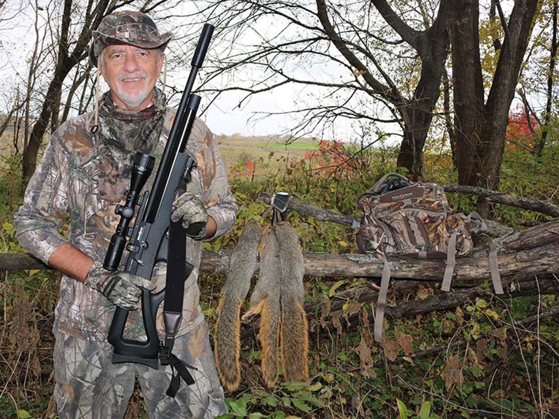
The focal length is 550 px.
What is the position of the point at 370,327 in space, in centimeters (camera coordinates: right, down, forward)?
(92, 119, 563)

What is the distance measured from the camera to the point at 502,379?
17.7 feet

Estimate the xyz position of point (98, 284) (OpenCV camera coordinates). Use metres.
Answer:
(-0.93, 0.39, 2.82)

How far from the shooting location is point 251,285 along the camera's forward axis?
6.43 m

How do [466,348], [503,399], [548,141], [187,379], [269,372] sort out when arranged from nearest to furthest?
[187,379]
[269,372]
[466,348]
[503,399]
[548,141]

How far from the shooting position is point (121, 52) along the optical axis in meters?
3.11

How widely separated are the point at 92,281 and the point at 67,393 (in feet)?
2.22

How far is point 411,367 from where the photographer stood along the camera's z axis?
590 cm

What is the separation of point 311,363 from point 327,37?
301 inches

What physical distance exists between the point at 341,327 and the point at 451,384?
1010mm

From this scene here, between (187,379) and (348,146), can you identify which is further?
(348,146)

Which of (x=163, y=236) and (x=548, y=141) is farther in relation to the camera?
(x=548, y=141)

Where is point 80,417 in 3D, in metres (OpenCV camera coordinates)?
(-1.08, 1.13, 2.98)

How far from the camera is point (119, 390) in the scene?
10.1 feet

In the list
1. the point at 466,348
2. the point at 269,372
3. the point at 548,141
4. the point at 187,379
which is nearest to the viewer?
the point at 187,379

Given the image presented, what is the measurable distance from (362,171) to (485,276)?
6030 mm

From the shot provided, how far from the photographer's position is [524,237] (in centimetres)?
442

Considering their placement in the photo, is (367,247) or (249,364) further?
(249,364)

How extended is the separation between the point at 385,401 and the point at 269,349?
191 cm

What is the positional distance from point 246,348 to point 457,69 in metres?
6.55

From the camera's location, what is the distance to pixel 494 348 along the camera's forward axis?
586 centimetres

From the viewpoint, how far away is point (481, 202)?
7.84 metres

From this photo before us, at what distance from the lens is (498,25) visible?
14660mm
